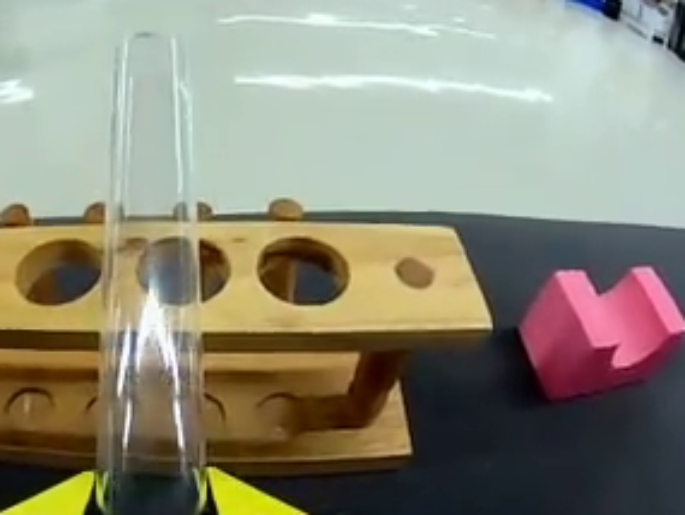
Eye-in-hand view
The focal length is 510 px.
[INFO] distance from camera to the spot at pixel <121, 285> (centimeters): 9.1
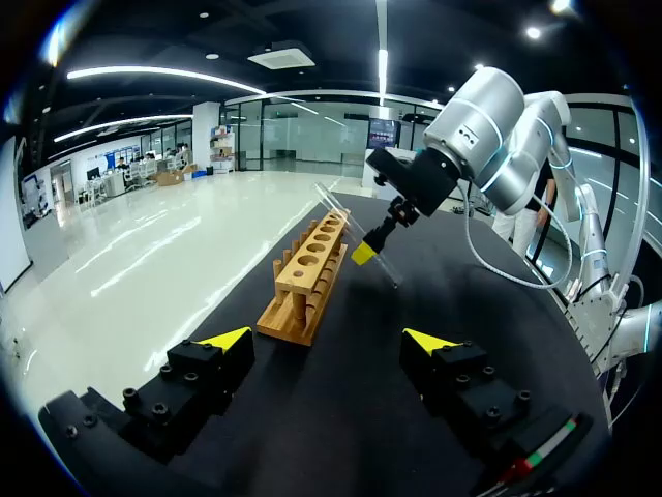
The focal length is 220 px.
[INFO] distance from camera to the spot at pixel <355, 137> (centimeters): 550.3
